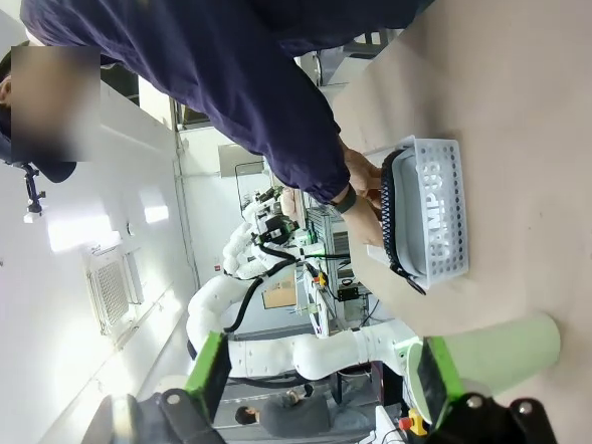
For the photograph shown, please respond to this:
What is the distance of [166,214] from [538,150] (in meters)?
5.102

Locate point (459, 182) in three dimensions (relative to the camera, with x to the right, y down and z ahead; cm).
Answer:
(23.2, -5.7, 47.8)

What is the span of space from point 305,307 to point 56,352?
201.8 cm

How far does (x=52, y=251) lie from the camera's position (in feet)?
6.908

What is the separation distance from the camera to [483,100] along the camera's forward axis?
394 mm

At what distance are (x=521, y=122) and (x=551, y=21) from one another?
12.0 centimetres

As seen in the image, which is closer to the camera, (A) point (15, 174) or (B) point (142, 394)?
(A) point (15, 174)

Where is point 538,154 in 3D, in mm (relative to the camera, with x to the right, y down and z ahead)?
(251, -72, 315)

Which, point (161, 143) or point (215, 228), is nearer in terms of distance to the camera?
point (161, 143)

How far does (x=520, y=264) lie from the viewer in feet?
1.209

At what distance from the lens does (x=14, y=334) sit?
1.528m

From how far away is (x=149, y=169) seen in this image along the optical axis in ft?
14.544

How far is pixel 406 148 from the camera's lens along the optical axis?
501 mm

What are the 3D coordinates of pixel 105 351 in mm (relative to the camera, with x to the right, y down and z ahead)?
(-1544, 1028, 2525)

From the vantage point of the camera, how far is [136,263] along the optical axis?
11.680ft

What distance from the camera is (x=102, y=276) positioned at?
9.047ft

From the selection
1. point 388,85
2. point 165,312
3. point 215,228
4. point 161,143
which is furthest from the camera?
point 215,228

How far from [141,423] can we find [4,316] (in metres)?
2.106

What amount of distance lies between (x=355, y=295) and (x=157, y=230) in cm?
299.8

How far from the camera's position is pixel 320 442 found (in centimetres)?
337.7

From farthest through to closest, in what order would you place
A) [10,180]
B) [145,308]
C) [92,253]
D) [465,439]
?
[145,308] → [92,253] → [10,180] → [465,439]

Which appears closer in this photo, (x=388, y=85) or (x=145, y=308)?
(x=388, y=85)

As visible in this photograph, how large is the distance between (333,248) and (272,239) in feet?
4.325
